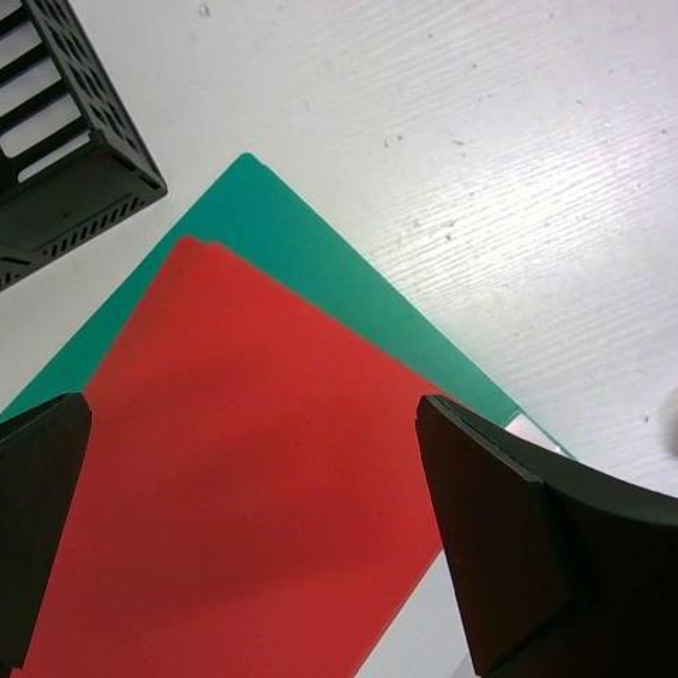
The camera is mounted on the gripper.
**In the image, to move the green folder located at (x=247, y=212) to the red folder located at (x=250, y=533), is the direction down or up?**
Down.

**If the camera-carrying gripper advances 30 centimeters, do the fingertips stop short of the point even with the green folder located at (x=247, y=212)? Yes or no?**
No.

